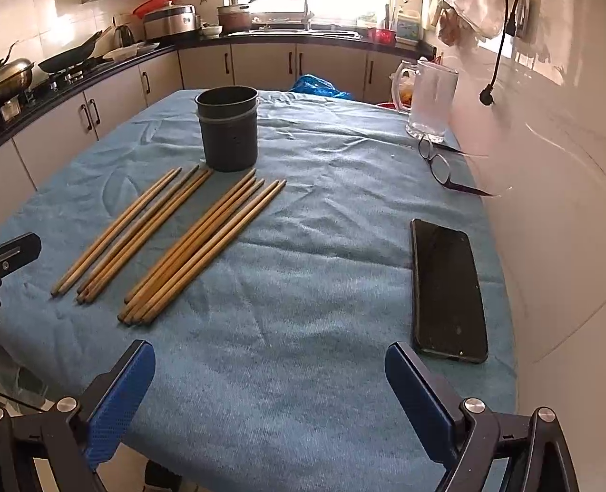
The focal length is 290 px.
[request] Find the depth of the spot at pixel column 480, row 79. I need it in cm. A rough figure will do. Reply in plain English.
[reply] The spot at pixel column 480, row 79 has a depth from the camera of 62 cm.
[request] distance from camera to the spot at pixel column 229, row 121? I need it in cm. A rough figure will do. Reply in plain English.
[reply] The depth of the spot at pixel column 229, row 121 is 32 cm.
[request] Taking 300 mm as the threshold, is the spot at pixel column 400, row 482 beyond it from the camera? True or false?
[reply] false
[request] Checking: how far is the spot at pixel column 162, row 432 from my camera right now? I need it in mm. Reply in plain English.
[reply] The spot at pixel column 162, row 432 has a depth from the camera of 154 mm.
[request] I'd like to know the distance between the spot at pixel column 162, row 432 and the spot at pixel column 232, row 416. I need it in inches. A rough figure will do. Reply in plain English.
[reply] The spot at pixel column 162, row 432 and the spot at pixel column 232, row 416 sit about 2 in from each other.
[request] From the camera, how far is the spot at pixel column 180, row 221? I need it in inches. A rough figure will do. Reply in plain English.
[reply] The range from the camera to the spot at pixel column 180, row 221 is 12 in.
